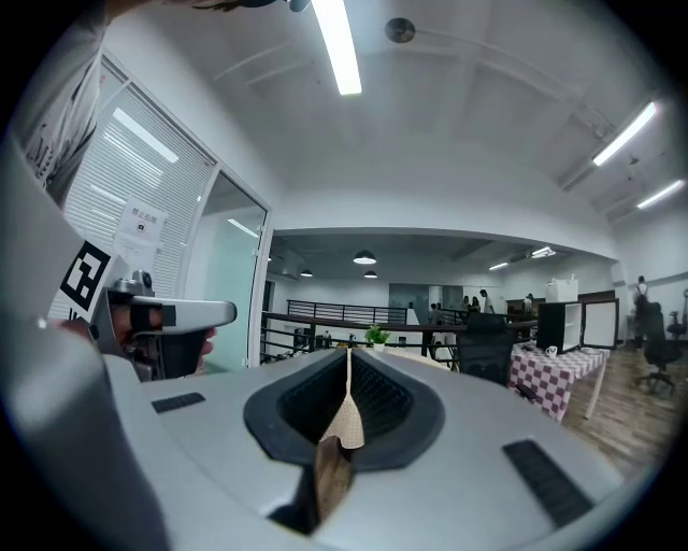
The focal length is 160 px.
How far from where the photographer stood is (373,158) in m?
2.202

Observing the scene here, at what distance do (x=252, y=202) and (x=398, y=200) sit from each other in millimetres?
1919

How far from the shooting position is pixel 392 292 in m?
7.551

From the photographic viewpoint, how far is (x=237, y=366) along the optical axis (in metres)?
1.671

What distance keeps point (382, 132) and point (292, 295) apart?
7.869 meters

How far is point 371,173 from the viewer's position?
7.068 feet

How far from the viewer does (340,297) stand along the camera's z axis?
790.1 centimetres

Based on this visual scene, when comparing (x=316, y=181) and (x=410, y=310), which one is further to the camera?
(x=410, y=310)

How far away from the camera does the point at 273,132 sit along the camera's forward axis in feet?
6.095

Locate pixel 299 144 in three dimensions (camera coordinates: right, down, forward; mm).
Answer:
(-854, -2195, 2329)

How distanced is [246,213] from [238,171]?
523mm

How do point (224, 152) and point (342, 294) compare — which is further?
point (342, 294)

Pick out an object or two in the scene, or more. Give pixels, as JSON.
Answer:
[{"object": "table cloth", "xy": [346, 429]}]

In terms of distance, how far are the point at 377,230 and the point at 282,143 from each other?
209.2 centimetres

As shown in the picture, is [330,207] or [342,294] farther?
[342,294]

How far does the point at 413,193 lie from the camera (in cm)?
198.7

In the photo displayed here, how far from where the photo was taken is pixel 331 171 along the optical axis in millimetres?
2281

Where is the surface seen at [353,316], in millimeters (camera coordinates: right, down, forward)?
(221, 2245, 7805)
